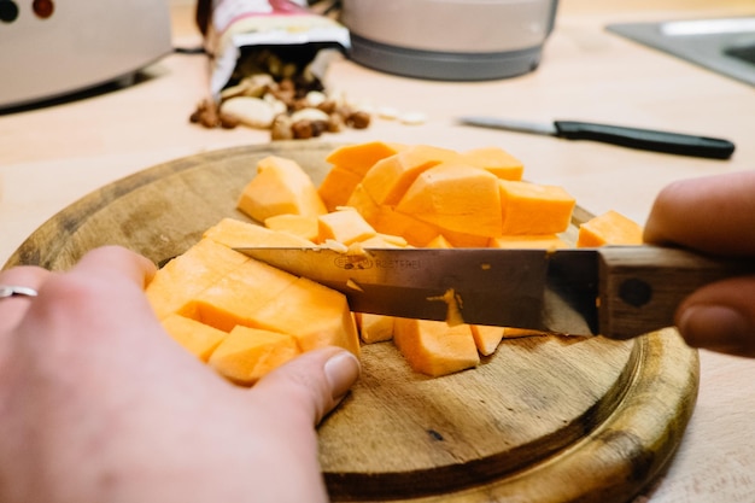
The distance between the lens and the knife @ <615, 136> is 66.8 centimetres.
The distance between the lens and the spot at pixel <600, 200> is 60.0 centimetres.
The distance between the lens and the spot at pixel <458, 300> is 39.9 centimetres.
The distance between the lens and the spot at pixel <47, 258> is 45.7 centimetres.
